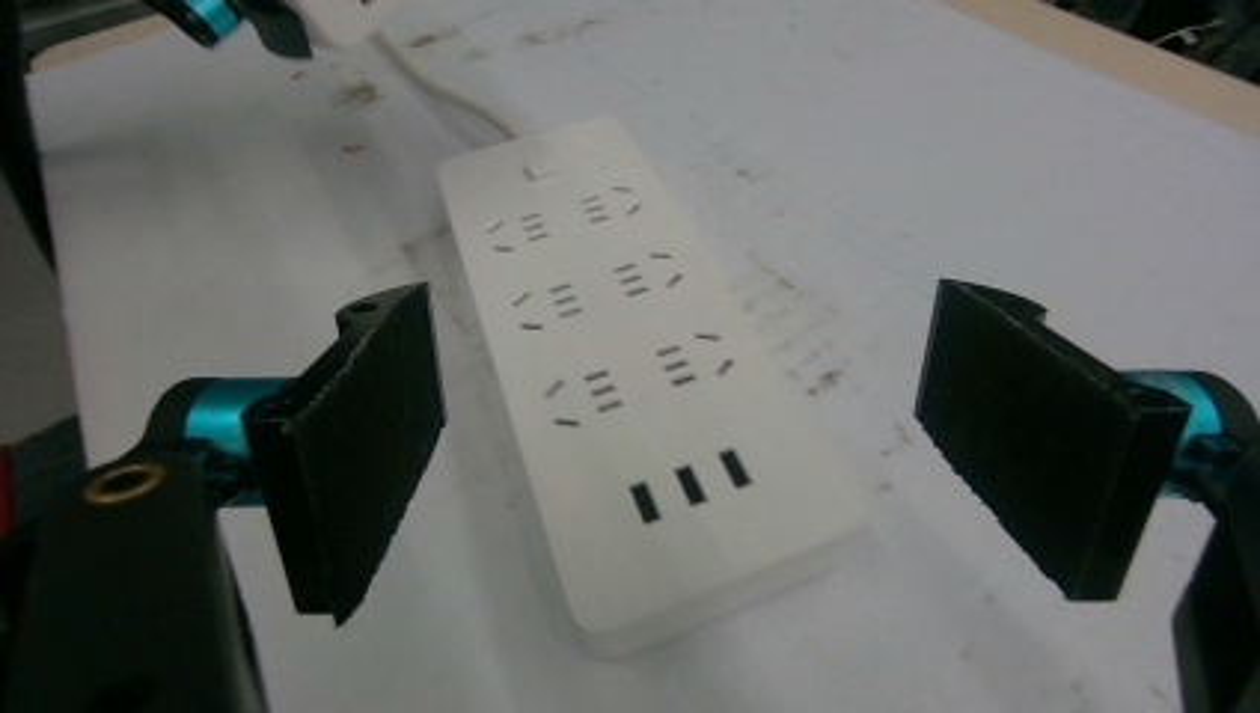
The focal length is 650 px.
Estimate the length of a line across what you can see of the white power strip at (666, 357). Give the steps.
Physical size ≈ 8.3 cm
Edge pixels: (513, 415), (750, 327)
Apparent size = sqrt((750 - 513)^2 + (415 - 327)^2) = 253 px
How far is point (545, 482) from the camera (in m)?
0.187
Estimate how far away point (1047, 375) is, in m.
0.081
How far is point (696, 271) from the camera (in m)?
0.234
